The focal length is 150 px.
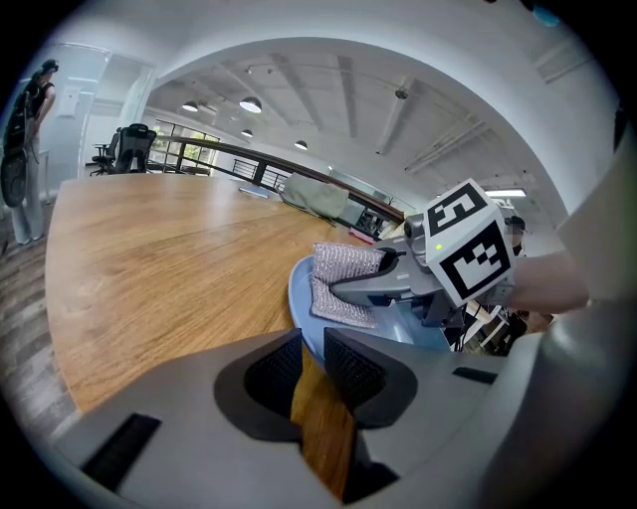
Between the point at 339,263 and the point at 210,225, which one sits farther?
the point at 210,225

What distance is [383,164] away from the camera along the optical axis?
14.672 ft

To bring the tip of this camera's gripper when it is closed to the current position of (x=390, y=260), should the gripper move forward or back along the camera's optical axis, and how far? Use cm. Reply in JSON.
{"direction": "forward", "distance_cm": 6.4}

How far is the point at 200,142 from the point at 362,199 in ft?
5.274

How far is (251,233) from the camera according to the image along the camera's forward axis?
11.42 inches

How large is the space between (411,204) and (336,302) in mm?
6389

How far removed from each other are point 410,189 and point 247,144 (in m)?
6.767

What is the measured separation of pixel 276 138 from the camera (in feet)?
15.908

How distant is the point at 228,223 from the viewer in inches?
11.25

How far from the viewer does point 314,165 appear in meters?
5.172

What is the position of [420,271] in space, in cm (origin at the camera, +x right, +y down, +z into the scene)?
(9.9, 1.7, 12.4)

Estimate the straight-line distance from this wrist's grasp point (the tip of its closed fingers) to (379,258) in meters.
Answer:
0.107

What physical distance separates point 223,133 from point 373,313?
7362mm

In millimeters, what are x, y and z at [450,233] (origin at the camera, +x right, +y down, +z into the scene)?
(97, -15, 86)

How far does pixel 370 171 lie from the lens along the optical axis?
4803 millimetres

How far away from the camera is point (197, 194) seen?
35.5cm

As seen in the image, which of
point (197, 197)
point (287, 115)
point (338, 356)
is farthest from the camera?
point (287, 115)

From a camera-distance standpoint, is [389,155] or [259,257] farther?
[389,155]

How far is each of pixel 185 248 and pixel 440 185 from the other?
6476mm

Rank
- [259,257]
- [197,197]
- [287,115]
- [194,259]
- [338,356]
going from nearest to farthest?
1. [338,356]
2. [194,259]
3. [259,257]
4. [197,197]
5. [287,115]

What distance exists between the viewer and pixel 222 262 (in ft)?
0.588

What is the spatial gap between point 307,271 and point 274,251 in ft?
0.301

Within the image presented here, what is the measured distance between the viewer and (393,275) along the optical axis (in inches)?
5.62

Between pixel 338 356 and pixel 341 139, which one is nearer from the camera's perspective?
pixel 338 356

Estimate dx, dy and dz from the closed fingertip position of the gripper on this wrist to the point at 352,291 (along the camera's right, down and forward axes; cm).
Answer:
(3.3, -1.2, 5.1)

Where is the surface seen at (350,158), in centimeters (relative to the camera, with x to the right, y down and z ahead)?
(124.2, -340.9, 471.4)

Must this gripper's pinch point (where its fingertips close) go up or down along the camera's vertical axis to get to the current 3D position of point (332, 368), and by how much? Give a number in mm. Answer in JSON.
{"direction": "down", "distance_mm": 28}
